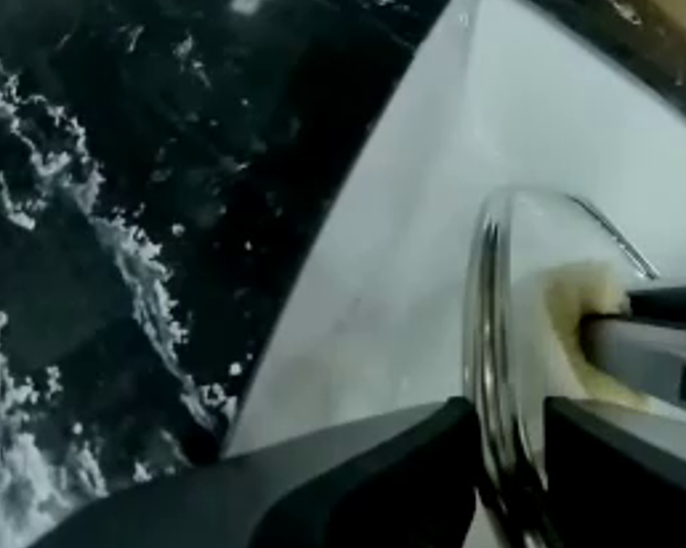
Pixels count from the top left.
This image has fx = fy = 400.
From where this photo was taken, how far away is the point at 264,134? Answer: I'd say 8.4 centimetres.
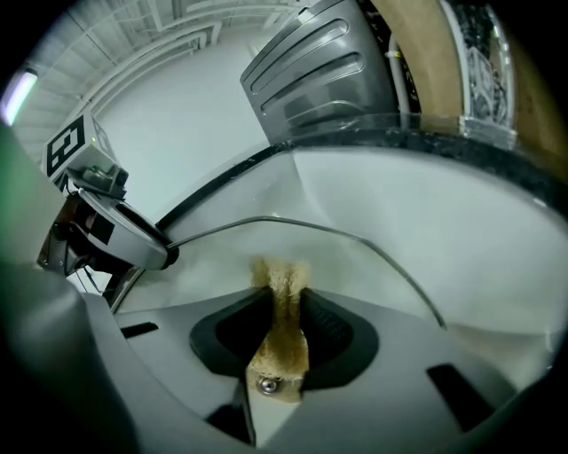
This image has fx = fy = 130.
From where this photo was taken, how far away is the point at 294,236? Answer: I'd say 18.6 centimetres.
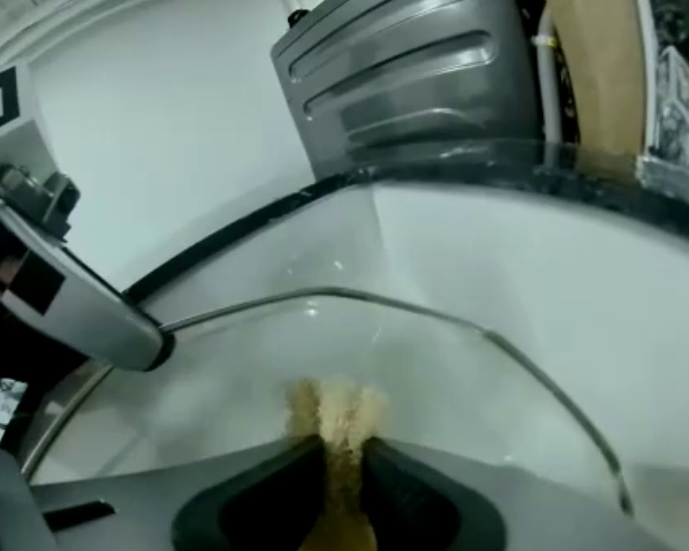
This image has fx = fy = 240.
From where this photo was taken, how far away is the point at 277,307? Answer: I'd say 19.2 centimetres.
